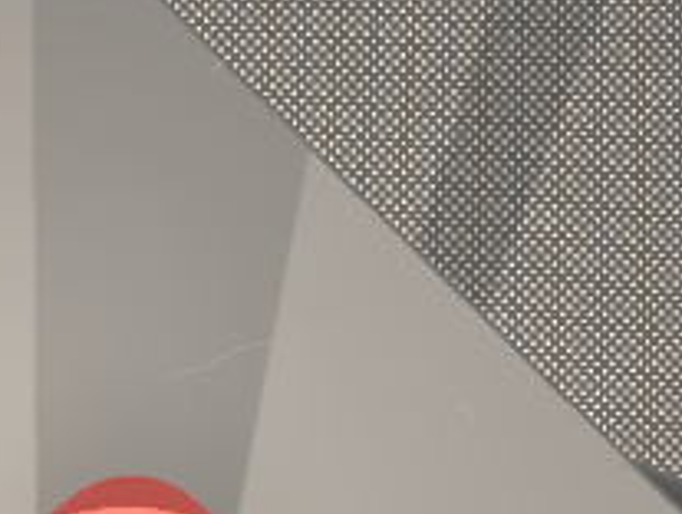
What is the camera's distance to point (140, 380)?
0.281 metres

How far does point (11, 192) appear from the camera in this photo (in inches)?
10.77

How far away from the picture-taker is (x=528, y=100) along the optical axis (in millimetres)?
1129

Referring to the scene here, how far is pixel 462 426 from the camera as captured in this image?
0.992 feet

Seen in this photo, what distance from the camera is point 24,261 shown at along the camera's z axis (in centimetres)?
27.4

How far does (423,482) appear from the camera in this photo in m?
0.299

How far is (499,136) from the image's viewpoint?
1.121 meters
